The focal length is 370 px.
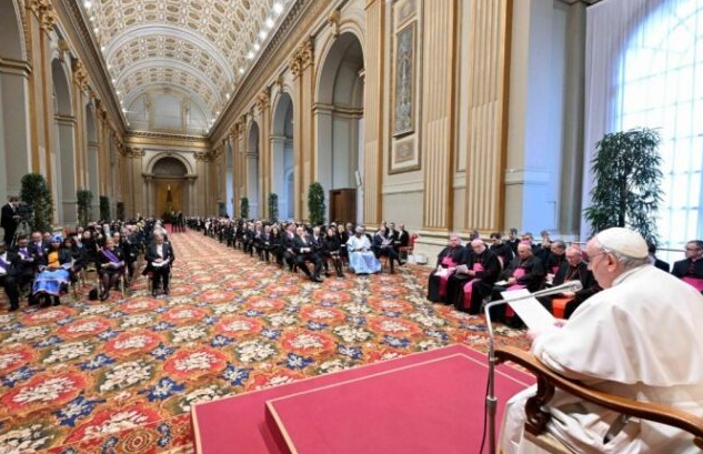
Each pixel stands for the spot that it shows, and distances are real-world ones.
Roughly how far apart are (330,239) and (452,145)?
3375 millimetres

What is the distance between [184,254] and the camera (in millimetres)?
11216

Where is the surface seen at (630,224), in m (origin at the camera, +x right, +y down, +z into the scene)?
(4.31, -0.03, 6.07)

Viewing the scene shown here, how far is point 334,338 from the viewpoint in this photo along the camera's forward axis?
12.7 ft

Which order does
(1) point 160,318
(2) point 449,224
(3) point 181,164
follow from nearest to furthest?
(1) point 160,318 → (2) point 449,224 → (3) point 181,164

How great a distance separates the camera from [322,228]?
10.6 m

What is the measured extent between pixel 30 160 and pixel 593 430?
12211 millimetres

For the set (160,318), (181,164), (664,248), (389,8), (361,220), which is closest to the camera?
(160,318)

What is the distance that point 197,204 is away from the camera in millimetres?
34775

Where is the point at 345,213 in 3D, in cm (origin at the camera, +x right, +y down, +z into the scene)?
(-25, -50, 1425)

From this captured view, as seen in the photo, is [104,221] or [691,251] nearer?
[691,251]

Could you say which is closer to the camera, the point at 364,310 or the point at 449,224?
the point at 364,310

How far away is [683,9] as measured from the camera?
21.2ft

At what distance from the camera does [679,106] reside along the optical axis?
6.59 metres

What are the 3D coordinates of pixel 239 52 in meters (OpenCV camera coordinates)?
(-6.68, -10.29, 21.77)

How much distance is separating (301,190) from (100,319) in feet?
38.2

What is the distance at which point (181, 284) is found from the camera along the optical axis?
6.56 m

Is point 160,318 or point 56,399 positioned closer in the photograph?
point 56,399

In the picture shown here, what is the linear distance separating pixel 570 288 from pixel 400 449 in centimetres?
115

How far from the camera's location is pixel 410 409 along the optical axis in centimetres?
230

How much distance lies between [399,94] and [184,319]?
7.76 m

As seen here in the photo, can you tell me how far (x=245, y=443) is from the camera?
205 cm

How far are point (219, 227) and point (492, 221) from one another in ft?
41.1
